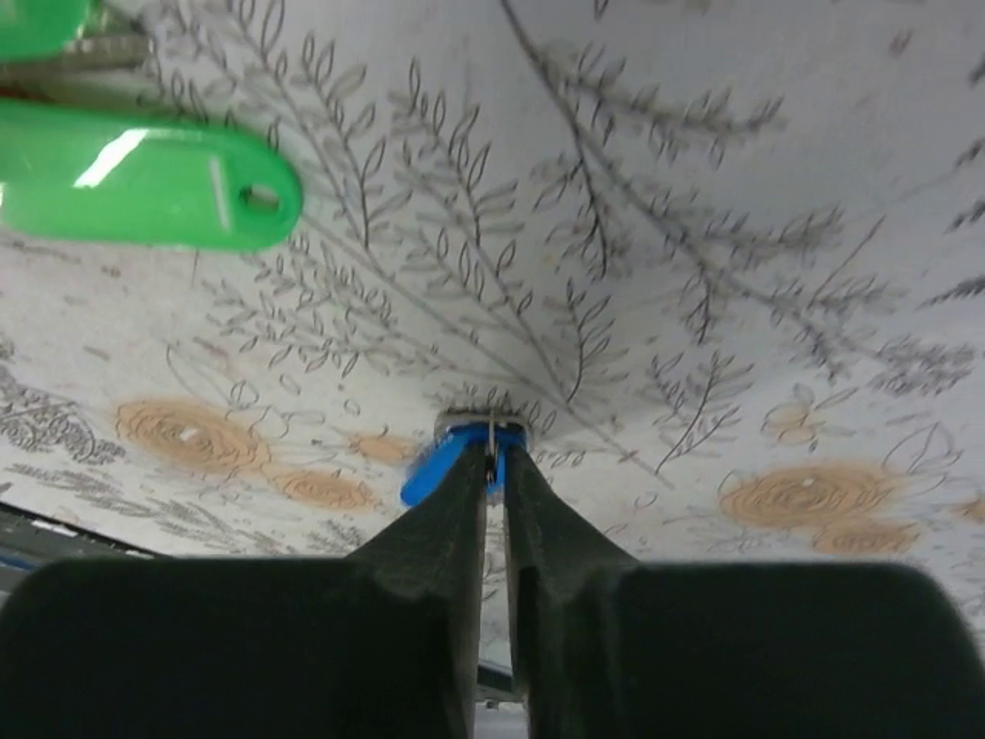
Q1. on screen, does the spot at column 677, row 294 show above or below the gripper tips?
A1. Above

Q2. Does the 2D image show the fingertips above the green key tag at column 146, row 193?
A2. No

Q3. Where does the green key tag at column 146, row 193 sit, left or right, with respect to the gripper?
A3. Left

